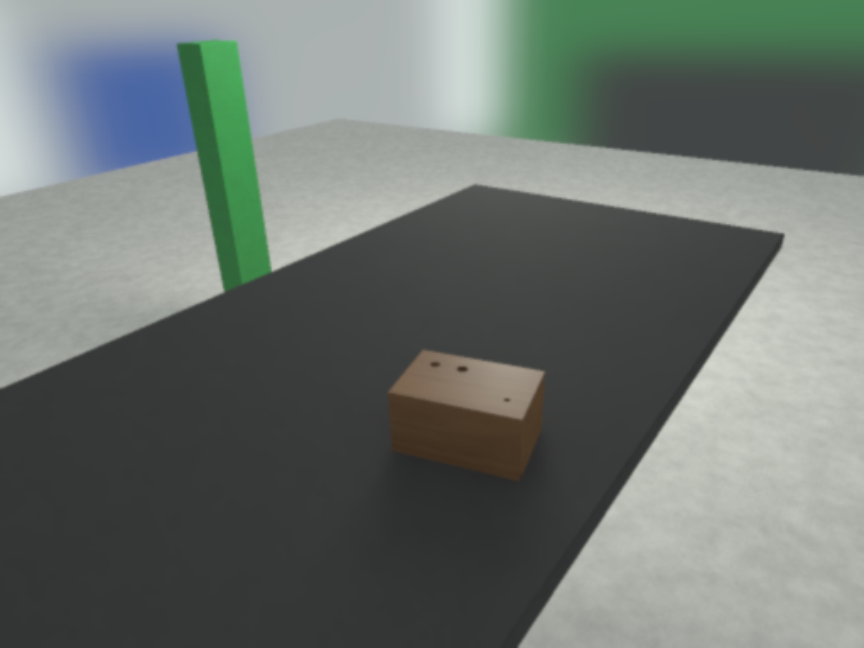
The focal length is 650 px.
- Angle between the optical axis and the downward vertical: 63 deg
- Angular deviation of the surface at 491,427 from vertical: 0 deg
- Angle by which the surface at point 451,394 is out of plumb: 90 deg
